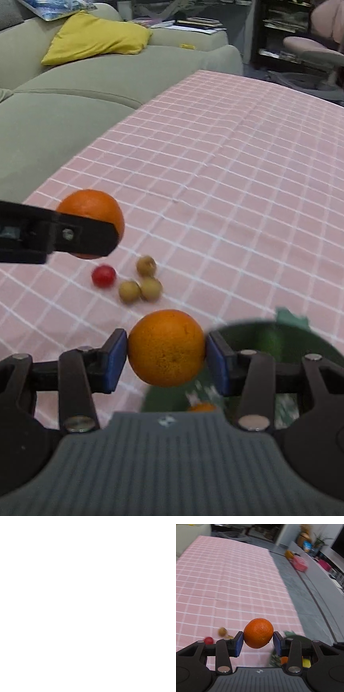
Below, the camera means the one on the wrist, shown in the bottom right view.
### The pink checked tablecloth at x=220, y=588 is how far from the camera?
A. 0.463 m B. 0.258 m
A

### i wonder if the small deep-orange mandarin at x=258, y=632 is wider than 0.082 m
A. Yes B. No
B

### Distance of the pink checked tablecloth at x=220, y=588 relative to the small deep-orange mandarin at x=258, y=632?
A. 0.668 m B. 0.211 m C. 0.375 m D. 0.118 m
C

